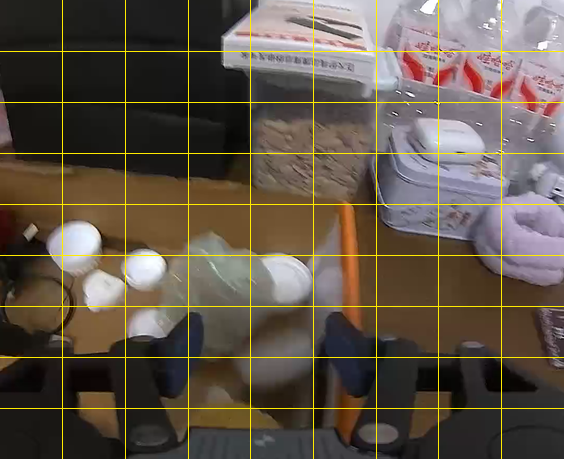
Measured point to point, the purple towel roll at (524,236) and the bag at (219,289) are 24 centimeters apart.
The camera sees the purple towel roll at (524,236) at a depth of 27 centimeters.
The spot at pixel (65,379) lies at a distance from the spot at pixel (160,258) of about 20 centimeters.
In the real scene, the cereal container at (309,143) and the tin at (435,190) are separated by 11 centimeters, point to point.
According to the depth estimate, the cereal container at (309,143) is 31 centimeters from the camera.
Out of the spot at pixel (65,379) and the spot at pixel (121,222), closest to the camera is the spot at pixel (65,379).
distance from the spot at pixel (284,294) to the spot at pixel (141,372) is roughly 17 centimeters
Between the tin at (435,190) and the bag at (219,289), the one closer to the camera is the bag.
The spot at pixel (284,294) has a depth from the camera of 24 centimeters.
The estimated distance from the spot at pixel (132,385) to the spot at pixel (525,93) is 39 centimeters.
